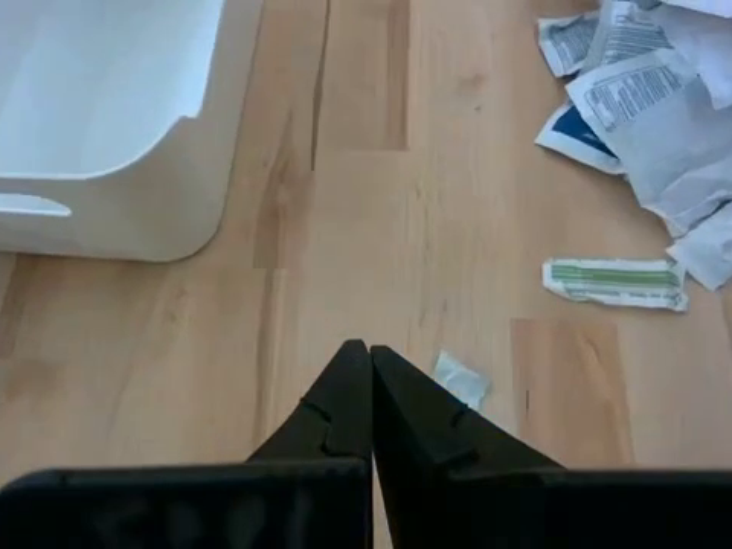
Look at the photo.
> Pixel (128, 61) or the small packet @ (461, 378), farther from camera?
pixel (128, 61)
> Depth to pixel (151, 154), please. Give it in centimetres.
14.1
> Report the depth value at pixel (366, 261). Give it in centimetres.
21.7
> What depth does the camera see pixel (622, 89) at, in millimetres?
230
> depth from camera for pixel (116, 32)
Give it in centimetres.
25.9
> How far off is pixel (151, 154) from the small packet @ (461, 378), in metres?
0.140
